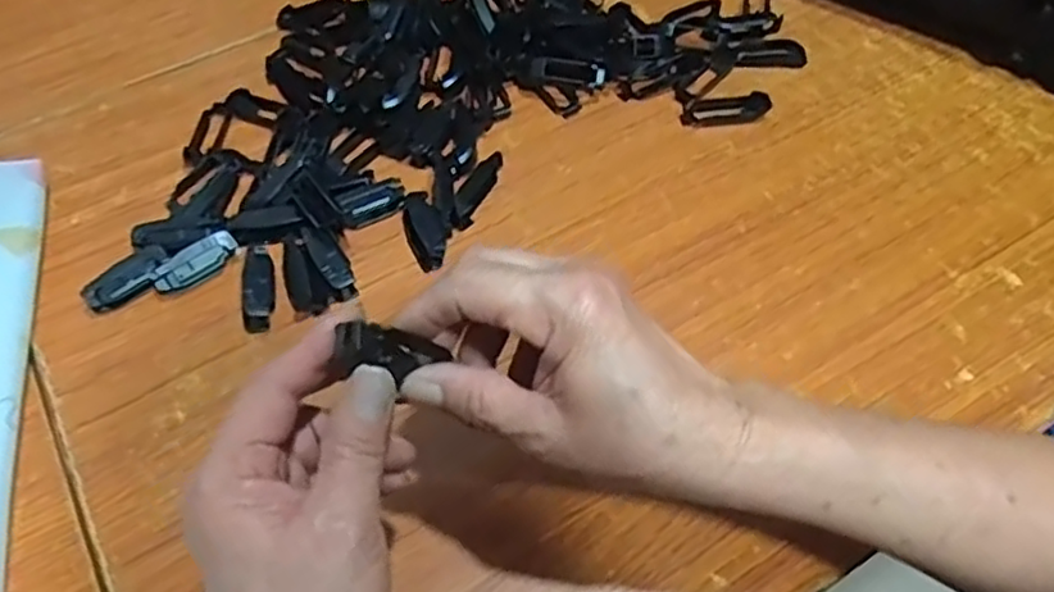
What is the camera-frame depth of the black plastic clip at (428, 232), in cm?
46.8
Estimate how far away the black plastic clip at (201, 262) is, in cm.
45.4
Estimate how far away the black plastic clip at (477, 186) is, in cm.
48.8
